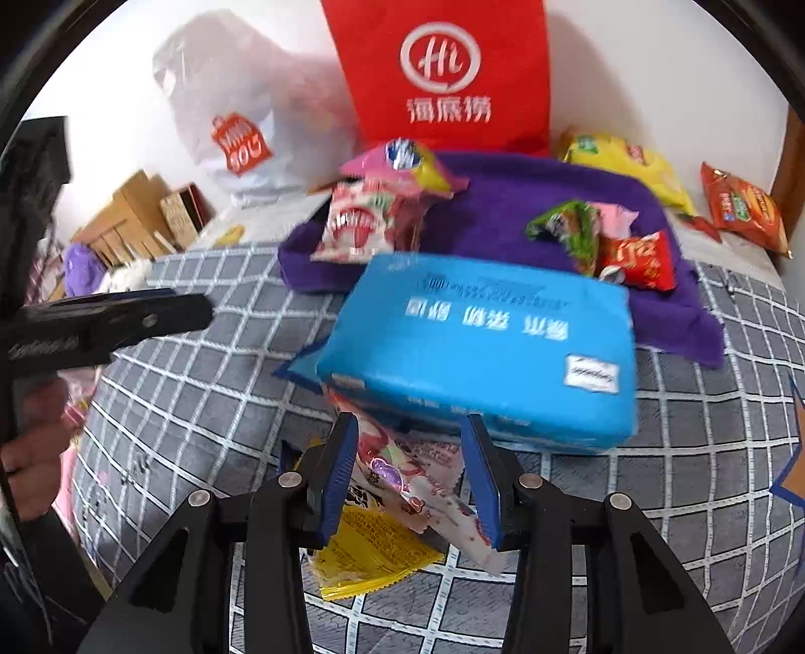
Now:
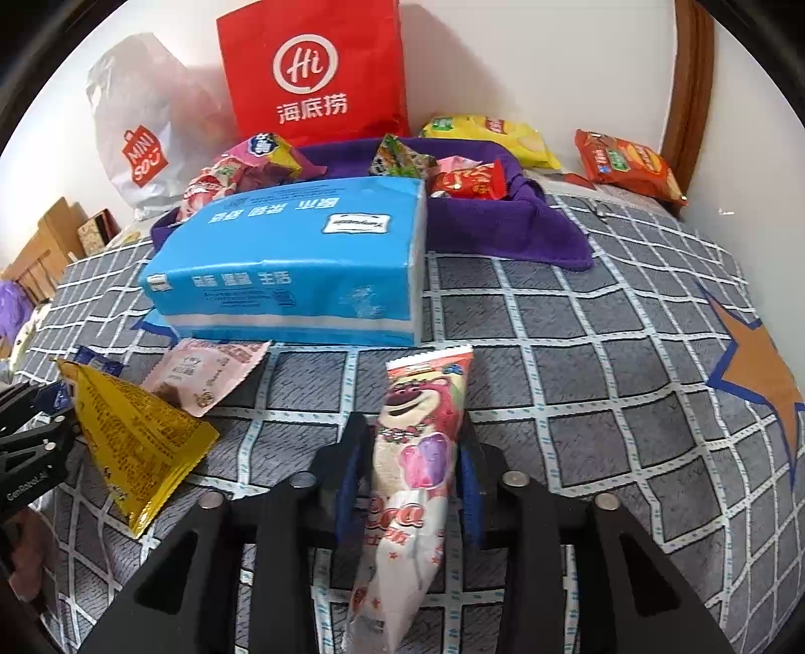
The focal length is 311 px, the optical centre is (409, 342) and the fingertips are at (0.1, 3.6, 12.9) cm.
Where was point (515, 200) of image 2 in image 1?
[684, 304]
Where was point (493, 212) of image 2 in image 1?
[666, 315]
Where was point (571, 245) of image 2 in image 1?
[712, 346]
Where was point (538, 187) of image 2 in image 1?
[696, 277]
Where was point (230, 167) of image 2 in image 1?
[384, 197]
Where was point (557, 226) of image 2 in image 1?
[709, 332]
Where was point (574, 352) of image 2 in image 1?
[697, 460]
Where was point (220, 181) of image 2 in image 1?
[373, 214]
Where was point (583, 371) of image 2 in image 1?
[698, 479]
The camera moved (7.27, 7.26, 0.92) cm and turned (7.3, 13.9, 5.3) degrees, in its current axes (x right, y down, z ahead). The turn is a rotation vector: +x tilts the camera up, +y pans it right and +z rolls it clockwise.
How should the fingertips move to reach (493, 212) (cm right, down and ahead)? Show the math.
Match in image 1: (666, 315)
Lens distortion: large, but it has little effect on this depth
With the camera's turn undone = (666, 315) rotated by (-7.3, -13.9, -5.3) degrees = (556, 339)
Disparity in y = 339 − 212 = 127 px
Pixels from centre = 339 − 342 = -3 px
Depth = (focal length × move down − pixels from centre × move ahead) / disparity = (311 × 7.26 − (-3) × 0.92) / 127 = (2257.86 − (-2.76)) / 127 = 2260.62 / 127 = 17.8 cm
Right of the camera ≈ 5.3 cm
Down from the camera ≈ -8.2 cm
Offset = (right, down, depth) − fingertips = (5.3, -8.2, 17.8) − (0.1, 3.6, 12.9) = (5.2, -11.8, 4.9) cm
If I closed now, would that point be between the fingertips? no
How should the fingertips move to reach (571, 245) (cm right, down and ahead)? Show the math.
Match in image 1: (712, 346)
Lens distortion: large, but it has little effect on this depth
With the camera's turn undone = (712, 346) rotated by (-7.3, -13.9, -5.3) degrees = (593, 362)
Disparity in y = 362 − 245 = 117 px
Pixels from centre = 362 − 342 = 20 px
Depth = (focal length × move down − pixels from centre × move ahead) / disparity = (311 × 7.26 − 20 × 0.92) / 117 = (2257.86 − 18.4) / 117 = 2239.46 / 117 = 19.1 cm
Right of the camera ≈ 11.5 cm
Down from the camera ≈ -6.8 cm
Offset = (right, down, depth) − fingertips = (11.5, -6.8, 19.1) − (0.1, 3.6, 12.9) = (11.4, -10.4, 6.2) cm
If I closed now, would that point be between the fingertips? no
